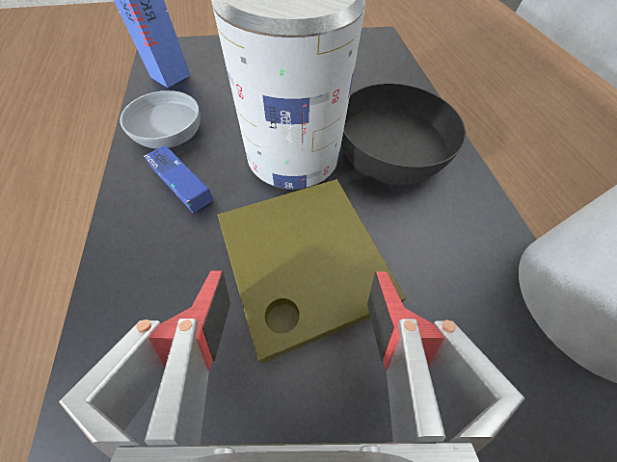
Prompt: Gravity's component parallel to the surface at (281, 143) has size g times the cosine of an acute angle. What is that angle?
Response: 0°

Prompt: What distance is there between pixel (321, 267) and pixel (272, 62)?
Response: 106 millimeters

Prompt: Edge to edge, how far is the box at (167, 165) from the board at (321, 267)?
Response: 25 millimeters

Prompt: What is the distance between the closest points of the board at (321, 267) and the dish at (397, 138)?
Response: 27 millimeters

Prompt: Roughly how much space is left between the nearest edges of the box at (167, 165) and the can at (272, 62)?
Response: 36 millimeters

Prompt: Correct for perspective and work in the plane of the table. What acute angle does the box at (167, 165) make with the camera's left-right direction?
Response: 46°

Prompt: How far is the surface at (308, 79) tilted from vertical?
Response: 0°

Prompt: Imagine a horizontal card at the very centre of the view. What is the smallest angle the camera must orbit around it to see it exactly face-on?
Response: 30°

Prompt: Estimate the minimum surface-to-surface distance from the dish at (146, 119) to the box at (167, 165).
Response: 8 millimeters

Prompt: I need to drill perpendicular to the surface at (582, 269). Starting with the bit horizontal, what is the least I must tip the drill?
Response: 2°

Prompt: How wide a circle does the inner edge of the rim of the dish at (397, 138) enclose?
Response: 96 millimeters

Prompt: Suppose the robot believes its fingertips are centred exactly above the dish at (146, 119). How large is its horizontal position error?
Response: 195 millimeters

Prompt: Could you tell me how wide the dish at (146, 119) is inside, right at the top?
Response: 60 millimeters

